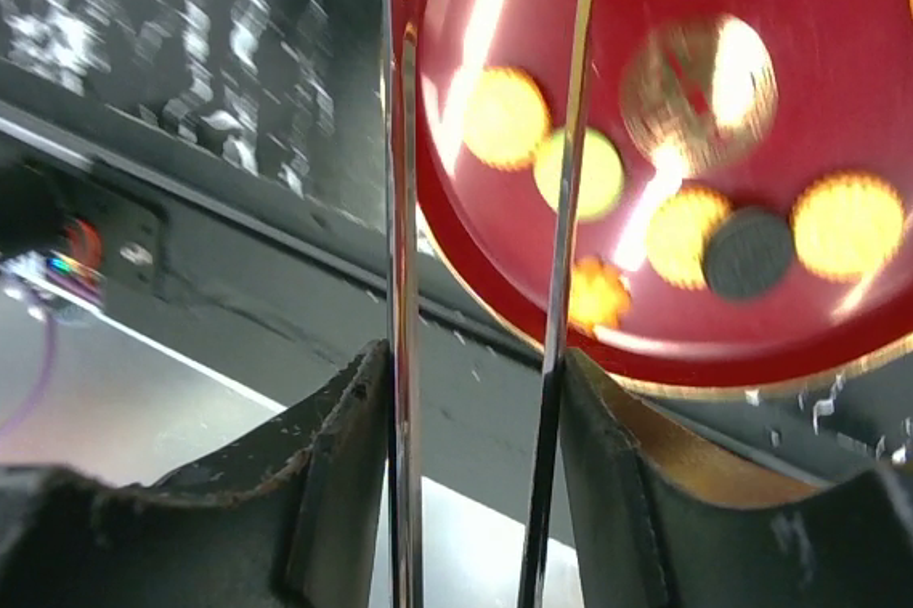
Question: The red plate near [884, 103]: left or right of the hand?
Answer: It's right for the red plate near [884, 103].

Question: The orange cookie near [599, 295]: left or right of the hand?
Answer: It's right for the orange cookie near [599, 295].

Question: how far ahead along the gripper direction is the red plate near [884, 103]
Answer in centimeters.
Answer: Around 15.7 centimeters forward.

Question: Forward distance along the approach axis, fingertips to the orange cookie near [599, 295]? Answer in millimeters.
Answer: About 132 millimeters along the axis.

